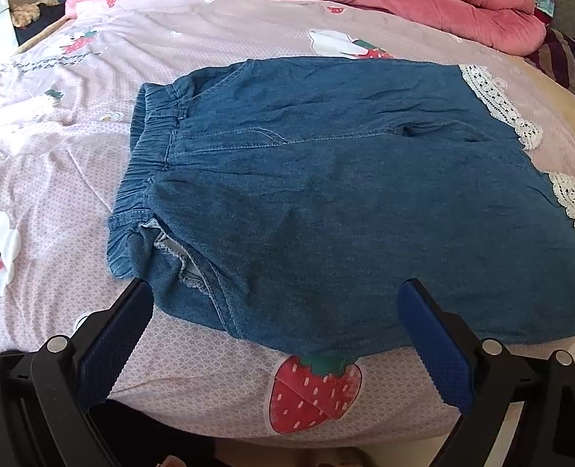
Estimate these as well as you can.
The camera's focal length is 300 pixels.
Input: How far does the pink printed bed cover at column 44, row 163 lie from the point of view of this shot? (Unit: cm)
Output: 23.3 cm
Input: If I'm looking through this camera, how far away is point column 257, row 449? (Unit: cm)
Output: 16.9 cm
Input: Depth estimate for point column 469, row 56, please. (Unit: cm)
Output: 46.6 cm
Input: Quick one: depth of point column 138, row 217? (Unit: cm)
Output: 18.8 cm
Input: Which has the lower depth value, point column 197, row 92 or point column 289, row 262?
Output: point column 289, row 262
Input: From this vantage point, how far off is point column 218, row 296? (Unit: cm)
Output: 16.2 cm
